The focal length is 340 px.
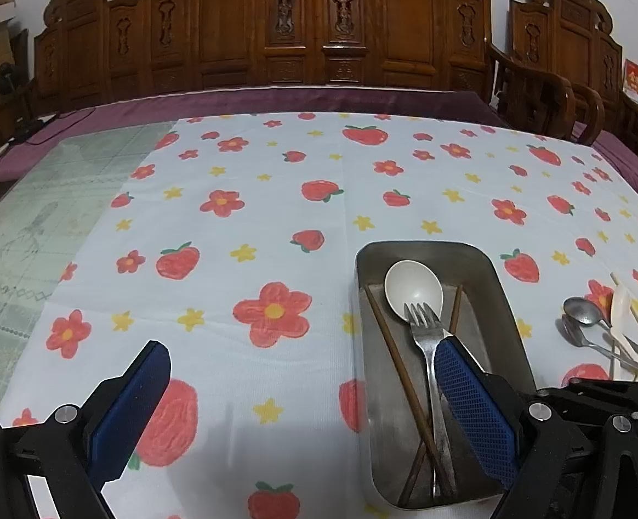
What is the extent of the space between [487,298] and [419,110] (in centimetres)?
86.6

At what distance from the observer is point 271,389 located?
0.244 meters

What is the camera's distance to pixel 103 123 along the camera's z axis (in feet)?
3.159

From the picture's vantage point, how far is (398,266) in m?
0.292

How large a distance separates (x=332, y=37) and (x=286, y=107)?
41.5cm

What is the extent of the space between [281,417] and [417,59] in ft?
4.193

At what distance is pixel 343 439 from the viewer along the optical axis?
0.217 metres

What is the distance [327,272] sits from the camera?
13.00 inches

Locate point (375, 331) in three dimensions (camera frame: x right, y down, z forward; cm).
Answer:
(4.8, 6.1, 28.1)

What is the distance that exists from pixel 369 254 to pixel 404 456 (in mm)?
164

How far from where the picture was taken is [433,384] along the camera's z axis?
243mm

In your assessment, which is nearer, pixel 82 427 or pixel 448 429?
pixel 82 427

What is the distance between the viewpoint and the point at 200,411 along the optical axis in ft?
0.746

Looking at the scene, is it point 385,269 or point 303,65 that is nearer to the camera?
point 385,269

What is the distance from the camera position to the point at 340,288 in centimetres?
31.7

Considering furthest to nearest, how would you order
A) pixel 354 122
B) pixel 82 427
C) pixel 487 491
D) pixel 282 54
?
pixel 282 54 → pixel 354 122 → pixel 487 491 → pixel 82 427

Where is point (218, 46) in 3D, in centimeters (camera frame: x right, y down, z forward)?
(-38.1, -81.8, 107.1)

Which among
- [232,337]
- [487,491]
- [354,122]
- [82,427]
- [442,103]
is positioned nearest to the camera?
[82,427]

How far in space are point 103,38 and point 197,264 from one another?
4.683 ft

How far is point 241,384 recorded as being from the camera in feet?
0.809

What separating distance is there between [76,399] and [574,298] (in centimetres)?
51.0

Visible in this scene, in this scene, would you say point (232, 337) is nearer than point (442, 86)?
Yes

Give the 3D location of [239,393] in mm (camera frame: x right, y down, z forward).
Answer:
(-60, 104, 241)
